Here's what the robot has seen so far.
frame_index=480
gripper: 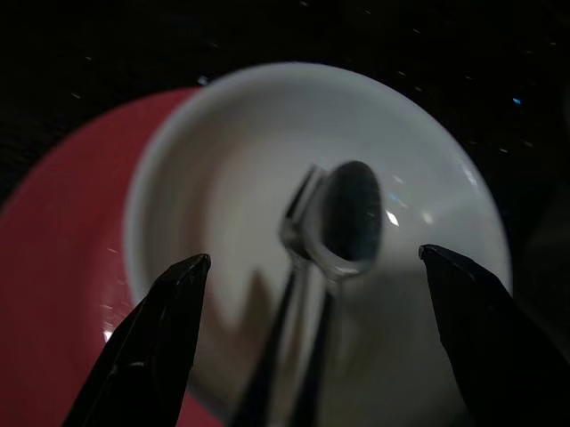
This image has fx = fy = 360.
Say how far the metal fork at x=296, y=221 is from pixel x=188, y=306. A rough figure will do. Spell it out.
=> Seventy-four millimetres
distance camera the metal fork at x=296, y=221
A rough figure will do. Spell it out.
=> One hundred fifty-five millimetres
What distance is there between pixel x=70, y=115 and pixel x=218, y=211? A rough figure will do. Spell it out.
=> Ninety-four millimetres
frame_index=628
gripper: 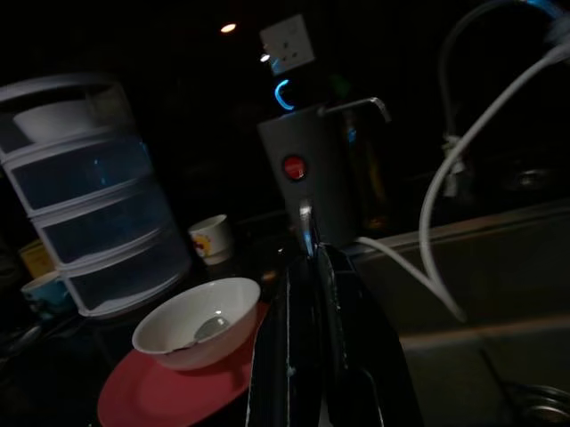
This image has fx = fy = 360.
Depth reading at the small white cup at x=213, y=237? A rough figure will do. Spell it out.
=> Seven hundred twenty-nine millimetres
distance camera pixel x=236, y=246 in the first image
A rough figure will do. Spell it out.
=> One hundred fifty-six millimetres
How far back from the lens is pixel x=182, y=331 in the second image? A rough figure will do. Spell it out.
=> Four hundred sixty-five millimetres
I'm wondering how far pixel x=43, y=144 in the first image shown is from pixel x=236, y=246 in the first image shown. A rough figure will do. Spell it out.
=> One hundred four millimetres
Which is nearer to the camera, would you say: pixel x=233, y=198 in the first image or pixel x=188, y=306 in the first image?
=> Pixel x=188, y=306 in the first image
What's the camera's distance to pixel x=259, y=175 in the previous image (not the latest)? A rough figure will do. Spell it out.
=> One hundred sixty-nine millimetres
